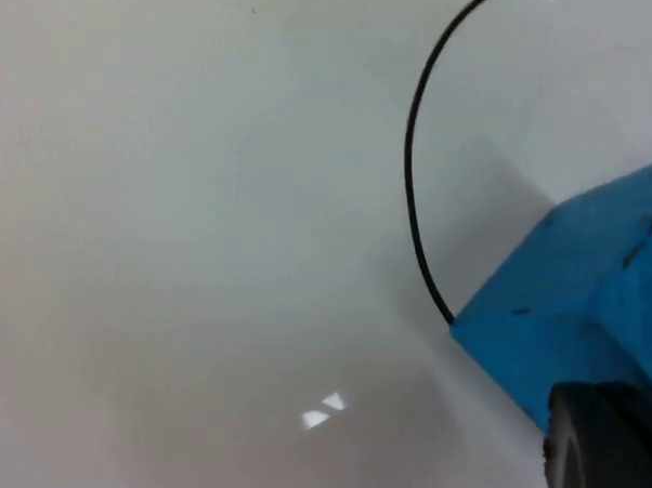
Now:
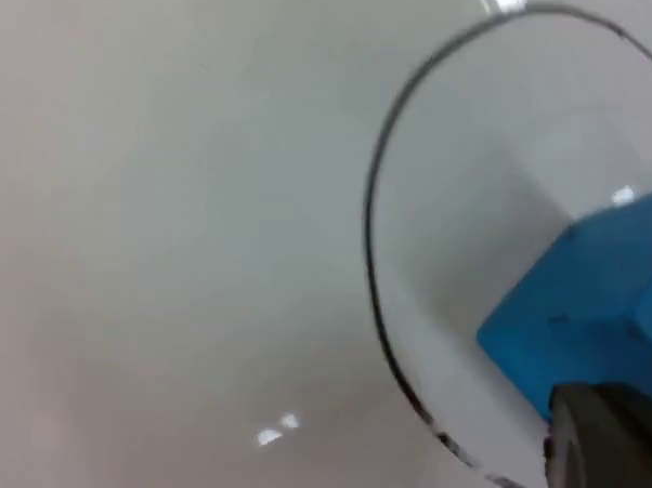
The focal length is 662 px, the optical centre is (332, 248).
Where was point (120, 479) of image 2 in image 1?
[169, 386]
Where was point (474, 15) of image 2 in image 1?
out of view
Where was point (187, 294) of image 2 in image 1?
[229, 215]
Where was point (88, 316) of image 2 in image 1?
[135, 233]
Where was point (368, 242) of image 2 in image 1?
[405, 168]
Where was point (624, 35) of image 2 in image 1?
out of view
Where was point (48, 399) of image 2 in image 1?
[99, 309]
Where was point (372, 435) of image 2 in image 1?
[409, 353]
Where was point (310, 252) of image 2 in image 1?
[347, 176]
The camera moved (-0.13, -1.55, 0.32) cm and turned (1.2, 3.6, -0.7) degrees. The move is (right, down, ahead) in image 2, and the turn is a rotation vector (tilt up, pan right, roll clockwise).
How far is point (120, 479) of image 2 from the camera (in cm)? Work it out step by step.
Same point in image 1: (169, 386)
Lens distortion: small
Without the rotation = (169, 386) rotated by (-1.2, -3.6, 0.7) degrees = (121, 401)
Shift in y = 401 - 479 = -78 px
Pixels from centre = 401 - 248 = 153 px
Depth = (focal length * move down - pixels from centre * move ahead) / shift = (662 * (-1.55) - 153 * 0.32) / (-78) = (-1026.1 - 48.96) / (-78) = -1075.06 / (-78) = 13.8 cm
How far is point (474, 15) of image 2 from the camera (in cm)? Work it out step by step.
Same point in image 1: out of view, so can't triangulate
Estimated depth: about 19.6 cm
